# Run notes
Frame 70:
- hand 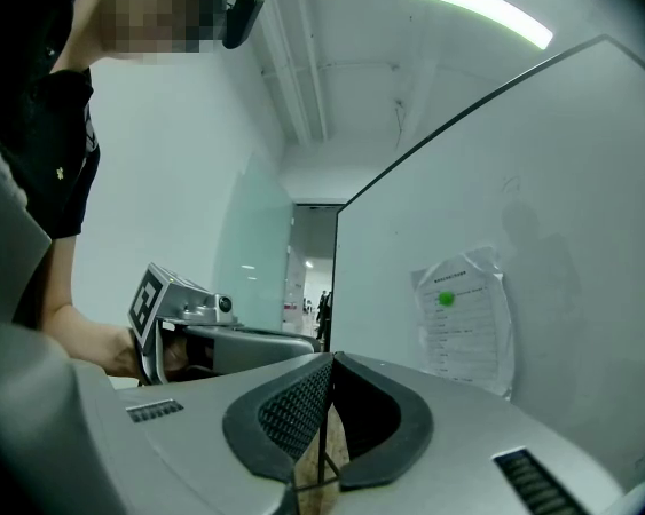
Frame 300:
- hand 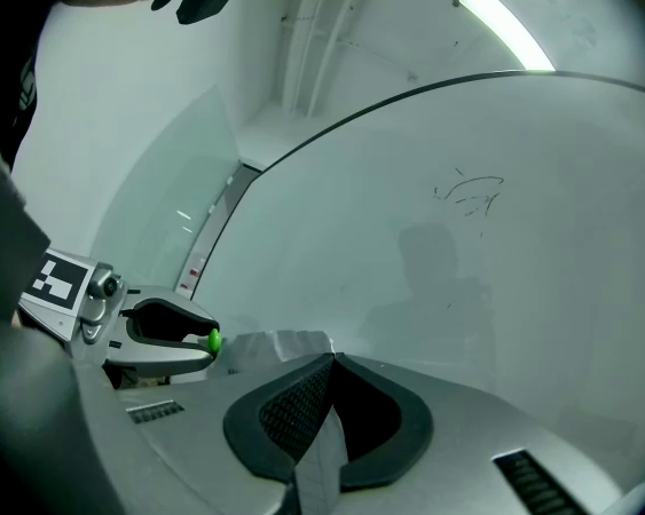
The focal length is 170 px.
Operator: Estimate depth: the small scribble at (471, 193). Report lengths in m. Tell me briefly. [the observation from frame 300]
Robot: 0.09 m from the camera.
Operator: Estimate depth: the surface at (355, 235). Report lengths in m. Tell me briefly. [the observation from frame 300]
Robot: Around 0.15 m.
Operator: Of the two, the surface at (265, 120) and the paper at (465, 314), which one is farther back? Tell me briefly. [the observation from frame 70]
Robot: The surface at (265, 120), I'd say.
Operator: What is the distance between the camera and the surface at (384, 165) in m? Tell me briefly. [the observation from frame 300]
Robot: 0.17 m.
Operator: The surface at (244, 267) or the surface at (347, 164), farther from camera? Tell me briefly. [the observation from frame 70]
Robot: the surface at (347, 164)
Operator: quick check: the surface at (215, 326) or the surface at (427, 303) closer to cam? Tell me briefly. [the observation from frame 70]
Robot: The surface at (215, 326) is closer to the camera.
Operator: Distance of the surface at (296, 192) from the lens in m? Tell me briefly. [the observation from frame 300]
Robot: Depth: 0.28 m.
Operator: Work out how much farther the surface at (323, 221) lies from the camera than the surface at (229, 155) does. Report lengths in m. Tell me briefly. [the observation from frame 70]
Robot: Just about 1.60 m.
